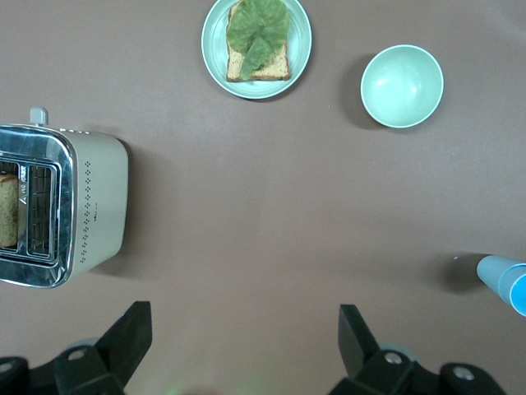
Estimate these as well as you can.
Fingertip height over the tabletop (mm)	467
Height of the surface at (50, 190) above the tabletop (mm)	164
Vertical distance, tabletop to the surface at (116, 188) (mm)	62
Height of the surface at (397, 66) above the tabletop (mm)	18
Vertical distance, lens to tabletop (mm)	620
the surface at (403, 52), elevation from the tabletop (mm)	39
